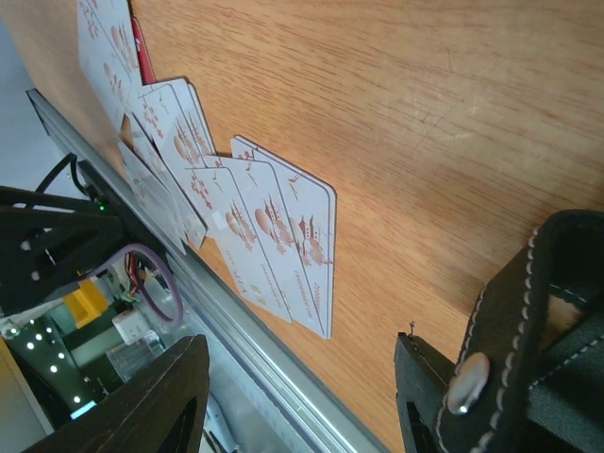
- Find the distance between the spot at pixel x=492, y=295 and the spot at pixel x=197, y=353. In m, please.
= 0.07
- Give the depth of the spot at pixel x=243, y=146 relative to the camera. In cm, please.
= 14
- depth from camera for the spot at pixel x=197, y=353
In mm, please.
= 92
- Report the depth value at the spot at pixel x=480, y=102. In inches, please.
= 3
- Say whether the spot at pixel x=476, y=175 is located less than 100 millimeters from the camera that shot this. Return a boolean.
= True
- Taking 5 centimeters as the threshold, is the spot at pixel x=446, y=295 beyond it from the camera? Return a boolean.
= True
